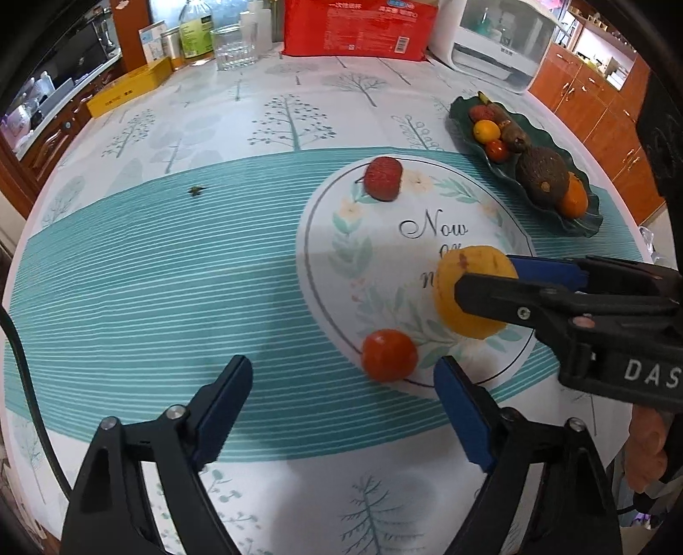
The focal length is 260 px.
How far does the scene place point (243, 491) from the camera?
0.11 metres

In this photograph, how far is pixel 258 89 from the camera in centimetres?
26.1

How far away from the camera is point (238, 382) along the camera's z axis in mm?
96

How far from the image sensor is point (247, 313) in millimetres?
148

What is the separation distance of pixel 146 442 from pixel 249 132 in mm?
263

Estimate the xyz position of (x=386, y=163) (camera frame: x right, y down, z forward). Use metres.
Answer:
(0.033, -0.089, 0.169)

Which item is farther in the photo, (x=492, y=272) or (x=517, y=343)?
(x=517, y=343)

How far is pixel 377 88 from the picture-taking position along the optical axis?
279 millimetres

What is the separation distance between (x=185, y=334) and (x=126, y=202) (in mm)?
157

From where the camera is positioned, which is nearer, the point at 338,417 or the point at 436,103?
the point at 338,417

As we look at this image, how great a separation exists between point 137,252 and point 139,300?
4.3cm

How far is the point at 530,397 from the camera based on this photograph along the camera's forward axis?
13.8 centimetres

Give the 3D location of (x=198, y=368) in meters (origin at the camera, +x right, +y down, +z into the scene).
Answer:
(-0.082, 0.046, 0.132)

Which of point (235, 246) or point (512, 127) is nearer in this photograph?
point (235, 246)

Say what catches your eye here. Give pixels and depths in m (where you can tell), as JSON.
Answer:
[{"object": "glass", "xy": [232, 46]}, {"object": "yellow box", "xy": [127, 87]}, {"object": "red box", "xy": [358, 25]}, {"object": "small red tomato", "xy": [388, 354], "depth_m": 0.122}, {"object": "orange", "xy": [447, 297], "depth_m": 0.123}, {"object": "white appliance", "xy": [499, 38]}]

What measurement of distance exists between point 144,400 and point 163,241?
11.4cm

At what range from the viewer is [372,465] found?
0.12 m

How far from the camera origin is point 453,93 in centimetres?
30.8
